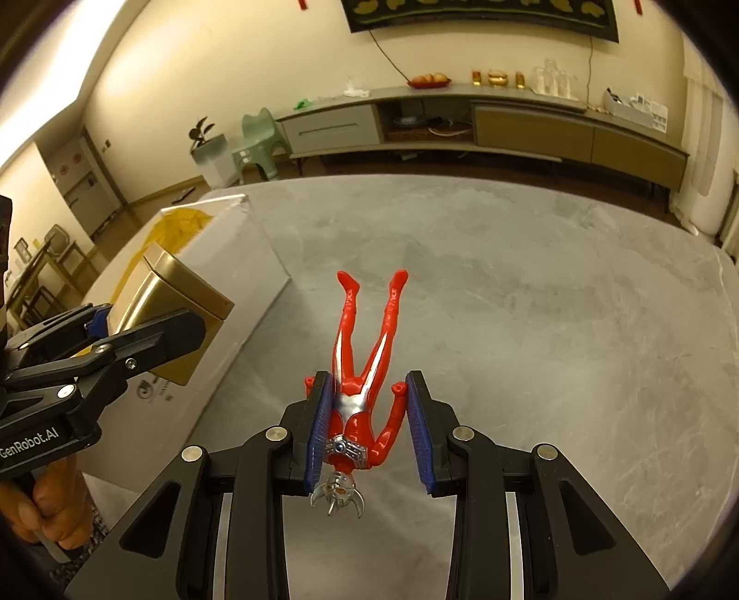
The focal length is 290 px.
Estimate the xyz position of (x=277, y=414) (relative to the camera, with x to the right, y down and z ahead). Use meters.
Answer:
(-0.077, 0.094, 0.227)

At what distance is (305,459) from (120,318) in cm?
10.1

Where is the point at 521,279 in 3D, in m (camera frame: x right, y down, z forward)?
(0.156, -0.026, 0.256)

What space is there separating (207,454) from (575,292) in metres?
0.309

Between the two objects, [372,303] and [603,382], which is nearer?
[603,382]

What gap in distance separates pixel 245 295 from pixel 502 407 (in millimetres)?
256

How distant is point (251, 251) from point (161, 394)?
0.165 metres

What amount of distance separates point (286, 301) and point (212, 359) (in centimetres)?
10.7

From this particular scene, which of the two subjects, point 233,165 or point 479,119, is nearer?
point 479,119

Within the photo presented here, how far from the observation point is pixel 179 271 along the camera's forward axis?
101 mm

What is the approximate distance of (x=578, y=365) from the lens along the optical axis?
7.32 inches

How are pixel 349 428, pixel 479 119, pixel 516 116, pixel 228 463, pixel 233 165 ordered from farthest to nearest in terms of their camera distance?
pixel 233 165
pixel 479 119
pixel 516 116
pixel 349 428
pixel 228 463

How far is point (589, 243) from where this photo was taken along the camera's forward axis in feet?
0.860

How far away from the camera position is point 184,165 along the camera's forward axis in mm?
2430

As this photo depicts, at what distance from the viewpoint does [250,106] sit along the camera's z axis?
165.7 cm

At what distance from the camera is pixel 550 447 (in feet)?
0.207

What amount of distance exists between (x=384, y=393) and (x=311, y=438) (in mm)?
147

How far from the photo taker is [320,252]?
0.356m

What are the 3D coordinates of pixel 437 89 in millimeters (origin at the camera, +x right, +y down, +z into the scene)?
(358, -1079, 1086)

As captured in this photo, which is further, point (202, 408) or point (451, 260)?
point (451, 260)

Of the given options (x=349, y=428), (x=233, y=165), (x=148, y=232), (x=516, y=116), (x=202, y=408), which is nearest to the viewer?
(x=349, y=428)

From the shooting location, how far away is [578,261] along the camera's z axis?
0.823ft

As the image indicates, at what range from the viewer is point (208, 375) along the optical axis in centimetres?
24.3
